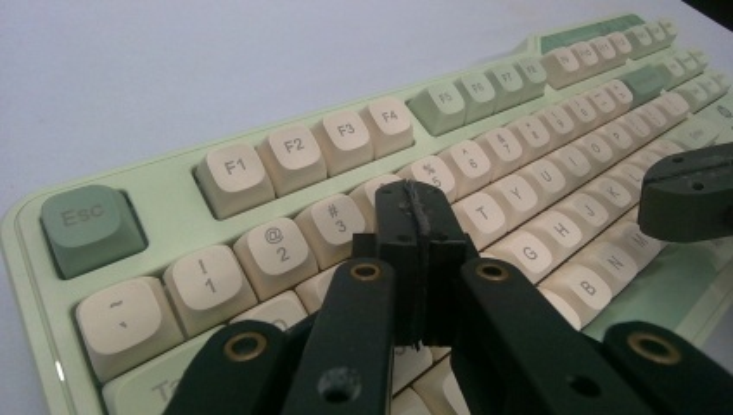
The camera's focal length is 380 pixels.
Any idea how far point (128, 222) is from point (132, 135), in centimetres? 7.5 centimetres
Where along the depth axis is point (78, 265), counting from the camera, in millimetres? 88 millimetres
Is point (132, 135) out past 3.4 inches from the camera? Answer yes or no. yes
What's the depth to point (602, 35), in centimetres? 22.9 centimetres
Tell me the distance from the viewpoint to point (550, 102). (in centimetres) 17.9 centimetres
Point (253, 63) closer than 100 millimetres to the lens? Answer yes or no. no
